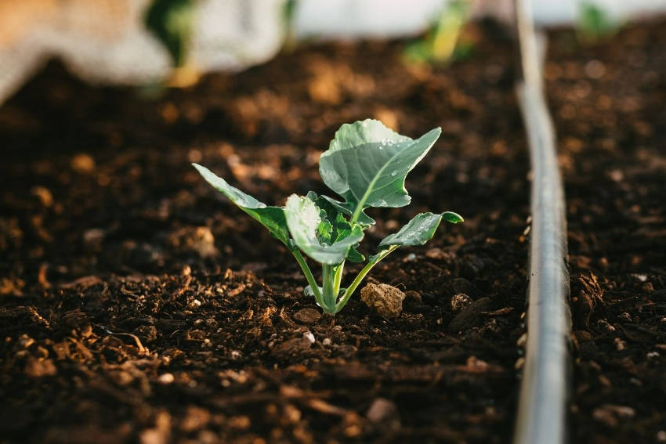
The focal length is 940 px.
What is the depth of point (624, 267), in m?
0.45
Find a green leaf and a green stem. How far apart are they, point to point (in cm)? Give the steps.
Green leaf: pixel (372, 164), depth ≈ 38.7 cm
Green stem: pixel (362, 276), depth ≈ 39.3 cm
Offset across the image ≈ 4.7 cm
Depth offset = 39.3 - 38.7 = 0.6 cm
Total distance = √(offset across the image² + depth offset²) = √(4.7² + 0.6²) = 4.7 cm
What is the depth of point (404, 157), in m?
0.39
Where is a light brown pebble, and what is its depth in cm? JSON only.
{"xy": [383, 299], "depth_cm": 40.5}
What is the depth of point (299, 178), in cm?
55.8
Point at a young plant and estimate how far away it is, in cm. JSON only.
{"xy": [346, 220], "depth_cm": 40.2}
